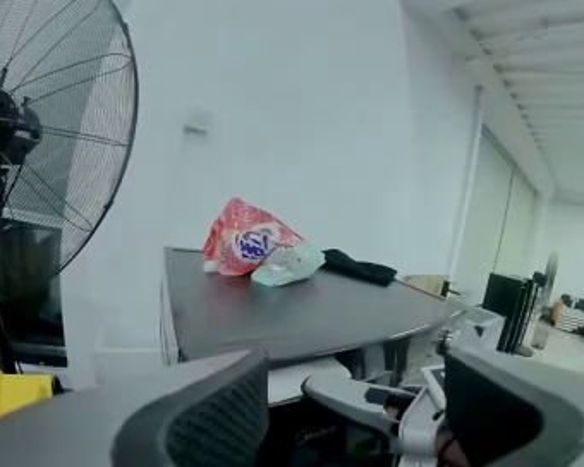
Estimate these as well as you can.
Could you tell me how far apart the spot at column 512, row 59 and the spot at column 208, row 351 really are? Say it as you would aloud.
two hundred eighty-two centimetres

Now find how far the spot at column 291, row 84 is from the spot at column 255, row 28. Say it as you would aloud.
twenty-eight centimetres

How far into the scene is the spot at column 138, row 364, counting from the camera? Say it as you would aloud.
seventy-one centimetres

